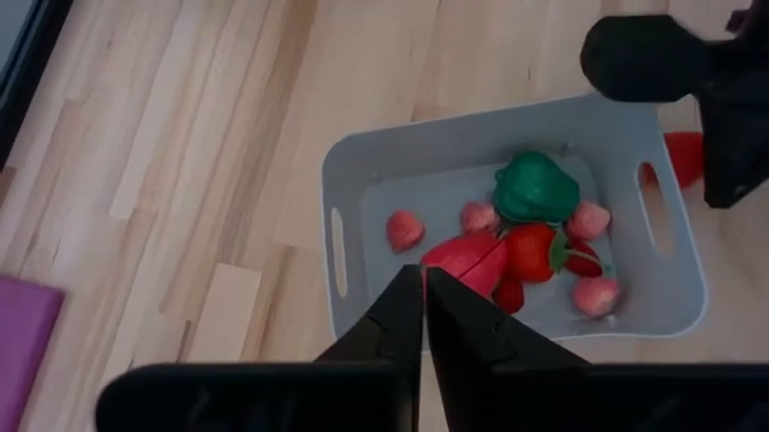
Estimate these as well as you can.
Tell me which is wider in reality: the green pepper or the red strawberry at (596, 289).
green pepper

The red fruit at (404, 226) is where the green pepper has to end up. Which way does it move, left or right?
left

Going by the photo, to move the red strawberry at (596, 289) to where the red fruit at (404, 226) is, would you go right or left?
left

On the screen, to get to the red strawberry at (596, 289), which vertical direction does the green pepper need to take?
down

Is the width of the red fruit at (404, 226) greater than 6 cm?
No

